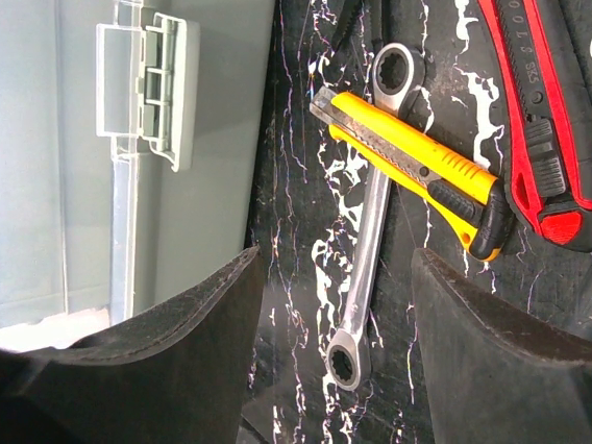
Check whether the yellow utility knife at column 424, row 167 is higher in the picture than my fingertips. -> Yes.
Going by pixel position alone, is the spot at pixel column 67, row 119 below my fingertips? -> No.
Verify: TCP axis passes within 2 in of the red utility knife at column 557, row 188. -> No.
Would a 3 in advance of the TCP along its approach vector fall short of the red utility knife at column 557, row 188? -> No.
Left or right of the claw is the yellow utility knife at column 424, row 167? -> Right.
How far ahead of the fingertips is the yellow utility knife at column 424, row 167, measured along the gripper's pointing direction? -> 3.2 in.
